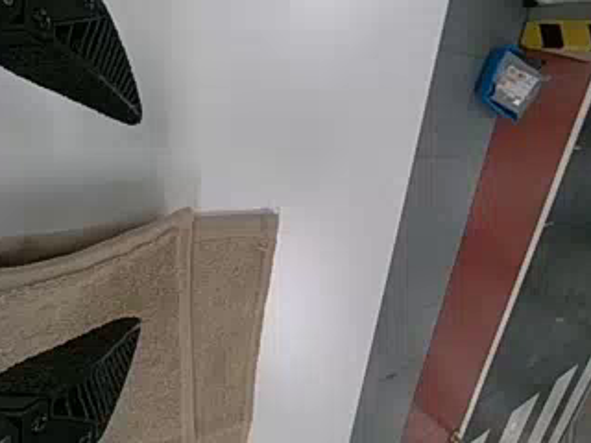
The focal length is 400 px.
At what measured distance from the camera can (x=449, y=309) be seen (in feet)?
7.564

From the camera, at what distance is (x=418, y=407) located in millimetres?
2580

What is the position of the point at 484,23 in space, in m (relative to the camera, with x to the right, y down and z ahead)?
(0.737, -0.774, 1.540)

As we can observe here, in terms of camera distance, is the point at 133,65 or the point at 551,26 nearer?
the point at 133,65

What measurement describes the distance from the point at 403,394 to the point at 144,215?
2478mm

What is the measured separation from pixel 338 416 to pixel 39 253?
36.8cm

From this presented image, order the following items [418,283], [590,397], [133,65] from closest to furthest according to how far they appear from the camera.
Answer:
[133,65] → [418,283] → [590,397]

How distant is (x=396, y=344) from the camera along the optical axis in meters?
2.100

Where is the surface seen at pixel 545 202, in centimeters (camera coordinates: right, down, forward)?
(159.0, -12.3, 251.7)

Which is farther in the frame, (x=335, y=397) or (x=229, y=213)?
(x=335, y=397)

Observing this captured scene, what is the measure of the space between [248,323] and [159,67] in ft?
0.655

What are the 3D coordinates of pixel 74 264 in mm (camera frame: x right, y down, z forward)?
(-127, 25, 229)

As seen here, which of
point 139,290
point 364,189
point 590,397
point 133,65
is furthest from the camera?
point 590,397

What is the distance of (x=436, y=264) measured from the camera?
2029 mm

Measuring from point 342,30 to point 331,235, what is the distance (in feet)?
0.525

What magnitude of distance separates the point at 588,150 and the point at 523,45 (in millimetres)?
1317

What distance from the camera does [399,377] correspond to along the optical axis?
226.4 cm

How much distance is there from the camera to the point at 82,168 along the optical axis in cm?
22.3

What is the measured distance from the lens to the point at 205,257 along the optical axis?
284 millimetres

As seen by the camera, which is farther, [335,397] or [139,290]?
[335,397]

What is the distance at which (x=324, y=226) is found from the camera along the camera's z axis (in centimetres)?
33.5

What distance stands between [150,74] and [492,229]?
7.685 ft

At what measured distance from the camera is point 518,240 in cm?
250.0
